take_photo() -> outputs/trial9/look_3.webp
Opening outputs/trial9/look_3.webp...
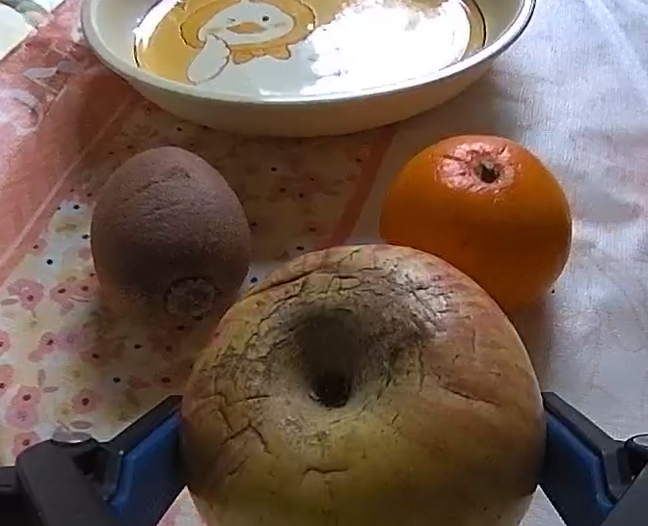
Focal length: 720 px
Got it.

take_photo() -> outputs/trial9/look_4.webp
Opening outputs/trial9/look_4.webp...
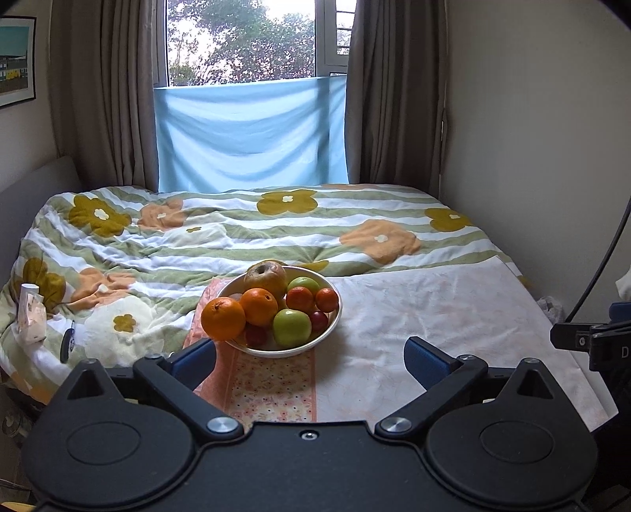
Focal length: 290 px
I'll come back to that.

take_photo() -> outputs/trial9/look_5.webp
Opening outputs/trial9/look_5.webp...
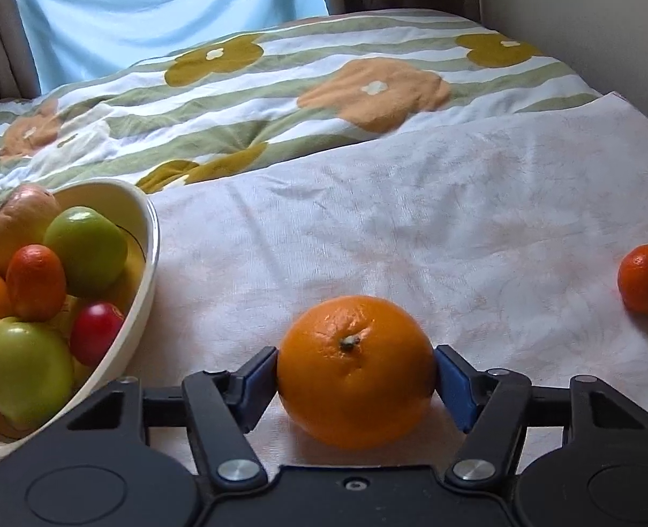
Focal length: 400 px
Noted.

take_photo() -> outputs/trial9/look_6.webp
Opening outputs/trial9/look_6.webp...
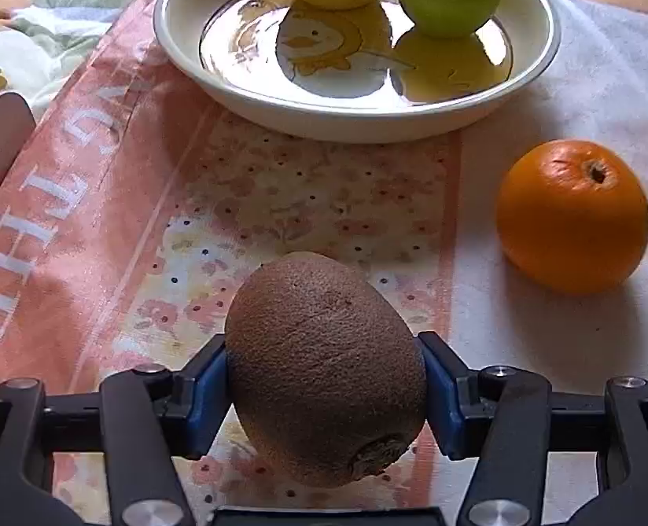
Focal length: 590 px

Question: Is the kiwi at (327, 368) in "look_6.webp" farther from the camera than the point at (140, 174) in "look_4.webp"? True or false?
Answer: false

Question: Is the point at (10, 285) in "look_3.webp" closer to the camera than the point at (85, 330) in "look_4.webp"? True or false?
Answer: true

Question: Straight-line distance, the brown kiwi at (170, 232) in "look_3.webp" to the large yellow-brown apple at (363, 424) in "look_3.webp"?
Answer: approx. 10.9 centimetres

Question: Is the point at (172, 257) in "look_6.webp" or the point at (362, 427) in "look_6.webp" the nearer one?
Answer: the point at (362, 427) in "look_6.webp"

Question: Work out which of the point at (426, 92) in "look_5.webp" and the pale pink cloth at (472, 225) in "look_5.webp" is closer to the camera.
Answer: the pale pink cloth at (472, 225) in "look_5.webp"

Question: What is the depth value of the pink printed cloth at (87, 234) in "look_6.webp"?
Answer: approx. 21.3 centimetres

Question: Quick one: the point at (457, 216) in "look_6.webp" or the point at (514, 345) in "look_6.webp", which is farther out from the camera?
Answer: the point at (457, 216) in "look_6.webp"

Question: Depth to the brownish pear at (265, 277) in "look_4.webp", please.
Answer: approx. 44.4 centimetres

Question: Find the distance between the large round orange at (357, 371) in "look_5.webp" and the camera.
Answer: approx. 12.0 centimetres

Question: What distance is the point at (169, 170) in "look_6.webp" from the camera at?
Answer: approx. 23.7 centimetres

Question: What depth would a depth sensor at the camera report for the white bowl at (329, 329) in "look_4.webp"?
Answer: approx. 39.6 centimetres

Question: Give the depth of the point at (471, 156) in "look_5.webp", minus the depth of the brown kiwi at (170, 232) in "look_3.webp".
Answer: 5.9 centimetres

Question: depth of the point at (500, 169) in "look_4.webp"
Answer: approx. 103.1 centimetres

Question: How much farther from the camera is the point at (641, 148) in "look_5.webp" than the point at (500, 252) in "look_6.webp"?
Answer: 3.4 centimetres

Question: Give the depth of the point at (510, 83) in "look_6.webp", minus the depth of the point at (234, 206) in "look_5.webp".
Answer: -3.5 centimetres

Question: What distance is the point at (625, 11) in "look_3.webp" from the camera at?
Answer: approx. 33.5 centimetres

